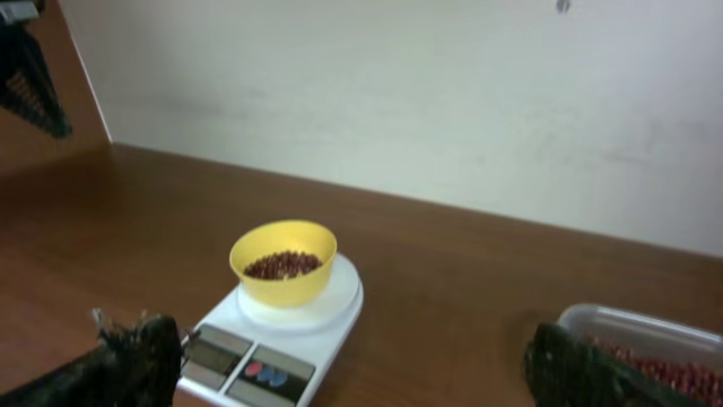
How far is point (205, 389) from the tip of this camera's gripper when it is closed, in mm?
313

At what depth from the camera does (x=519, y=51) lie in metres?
0.538

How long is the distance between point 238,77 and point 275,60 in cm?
10.1

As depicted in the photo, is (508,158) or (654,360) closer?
(654,360)

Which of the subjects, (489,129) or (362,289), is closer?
(362,289)

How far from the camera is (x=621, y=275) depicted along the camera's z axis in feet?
1.677

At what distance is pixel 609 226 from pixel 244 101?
2.358 ft

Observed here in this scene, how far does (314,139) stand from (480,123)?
32.3cm

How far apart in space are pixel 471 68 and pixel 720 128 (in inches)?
13.21

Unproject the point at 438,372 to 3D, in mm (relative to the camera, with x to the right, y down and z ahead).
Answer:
(82, 173, 371)

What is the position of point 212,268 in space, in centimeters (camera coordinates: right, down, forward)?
(-20.6, 9.3, 51.8)

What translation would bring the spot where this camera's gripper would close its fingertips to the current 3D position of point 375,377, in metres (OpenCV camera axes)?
(0.018, 0.140, 0.272)

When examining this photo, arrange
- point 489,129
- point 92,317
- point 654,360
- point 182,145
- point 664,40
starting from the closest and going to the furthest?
1. point 654,360
2. point 92,317
3. point 664,40
4. point 489,129
5. point 182,145

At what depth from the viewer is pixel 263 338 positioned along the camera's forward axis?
1.247 feet

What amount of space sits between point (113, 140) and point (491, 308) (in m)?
1.049

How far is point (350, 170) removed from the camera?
74.0 cm

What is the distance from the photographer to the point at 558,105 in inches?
21.54

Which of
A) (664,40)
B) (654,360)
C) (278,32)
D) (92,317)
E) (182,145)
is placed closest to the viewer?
(654,360)

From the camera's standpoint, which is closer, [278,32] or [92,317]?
[92,317]

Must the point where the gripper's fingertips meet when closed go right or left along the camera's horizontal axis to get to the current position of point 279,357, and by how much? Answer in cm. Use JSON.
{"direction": "left", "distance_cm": 7.8}

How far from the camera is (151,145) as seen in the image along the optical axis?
949mm

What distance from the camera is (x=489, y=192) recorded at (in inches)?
25.45

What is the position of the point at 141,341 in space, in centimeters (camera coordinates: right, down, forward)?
(-4.7, 3.0, 7.9)

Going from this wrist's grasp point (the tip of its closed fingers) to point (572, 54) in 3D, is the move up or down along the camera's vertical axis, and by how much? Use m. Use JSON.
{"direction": "up", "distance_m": 0.244}

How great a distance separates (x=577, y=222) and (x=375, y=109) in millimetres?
395

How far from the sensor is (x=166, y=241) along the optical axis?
1.896ft

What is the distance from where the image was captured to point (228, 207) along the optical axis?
2.223 ft
